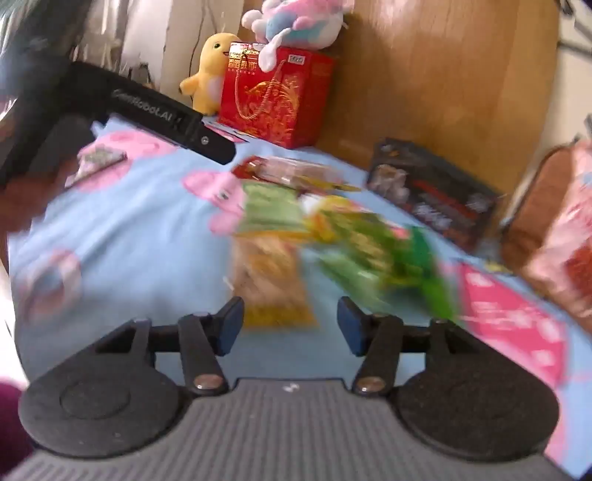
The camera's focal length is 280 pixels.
camera to the spot at pixel (371, 32) distance pls
410 mm
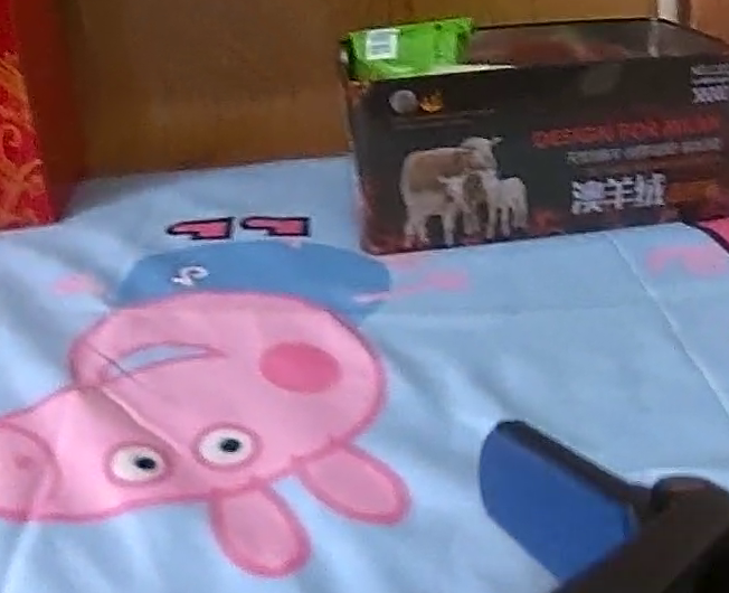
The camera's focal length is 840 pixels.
camera to the spot at pixel (94, 348) distance pls
329 mm
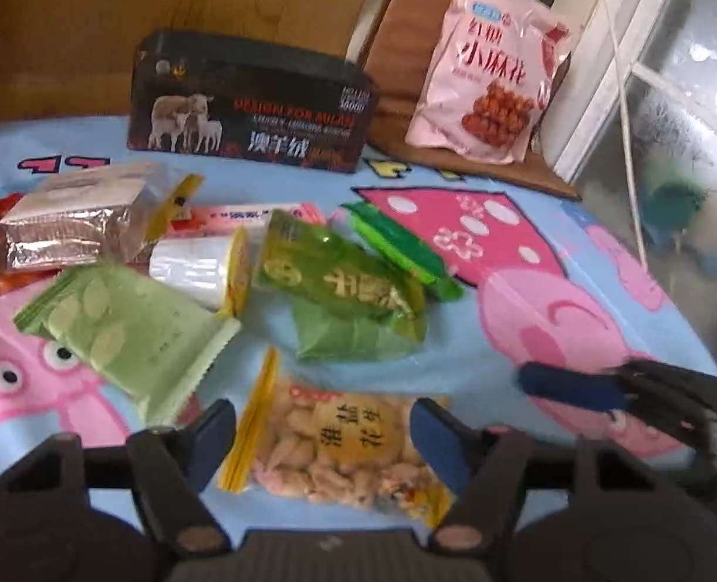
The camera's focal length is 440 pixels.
camera to the spot at pixel (183, 25) distance pls
349 mm
